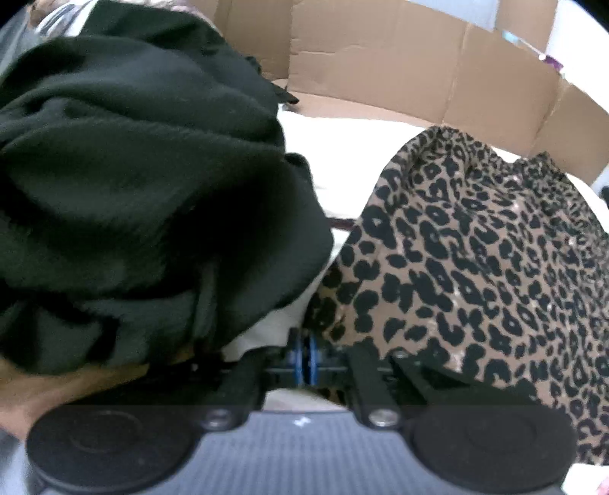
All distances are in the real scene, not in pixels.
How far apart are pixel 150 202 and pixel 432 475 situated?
10.1 cm

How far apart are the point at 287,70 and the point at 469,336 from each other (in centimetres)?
50.5

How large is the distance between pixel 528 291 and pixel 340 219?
18.8cm

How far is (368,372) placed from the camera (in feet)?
0.282

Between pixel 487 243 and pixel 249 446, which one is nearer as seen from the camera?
pixel 249 446

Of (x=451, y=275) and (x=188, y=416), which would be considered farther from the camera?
(x=451, y=275)

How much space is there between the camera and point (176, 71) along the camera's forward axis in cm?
9.5

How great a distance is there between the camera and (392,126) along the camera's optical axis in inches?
13.70

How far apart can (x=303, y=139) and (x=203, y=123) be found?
21.9 centimetres

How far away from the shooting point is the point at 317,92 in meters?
0.440

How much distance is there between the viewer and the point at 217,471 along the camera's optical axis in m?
0.044

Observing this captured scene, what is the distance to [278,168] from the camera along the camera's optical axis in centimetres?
13.3

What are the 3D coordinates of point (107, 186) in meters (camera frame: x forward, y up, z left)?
(0.065, 0.024, 0.058)

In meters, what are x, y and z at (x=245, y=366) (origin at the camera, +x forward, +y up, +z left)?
(0.088, -0.033, 0.020)

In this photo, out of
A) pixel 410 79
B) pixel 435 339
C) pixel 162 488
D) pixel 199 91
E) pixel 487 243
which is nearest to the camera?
pixel 162 488

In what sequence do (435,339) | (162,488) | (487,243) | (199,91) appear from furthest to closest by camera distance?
(487,243) → (435,339) → (199,91) → (162,488)

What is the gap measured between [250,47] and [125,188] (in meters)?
0.485

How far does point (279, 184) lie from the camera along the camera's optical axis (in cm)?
13.5

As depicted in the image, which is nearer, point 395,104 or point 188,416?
point 188,416

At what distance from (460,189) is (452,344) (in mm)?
187

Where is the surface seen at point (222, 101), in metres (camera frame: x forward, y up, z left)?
(0.107, 0.076, 0.037)

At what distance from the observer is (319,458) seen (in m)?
0.049

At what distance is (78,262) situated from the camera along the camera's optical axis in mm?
63
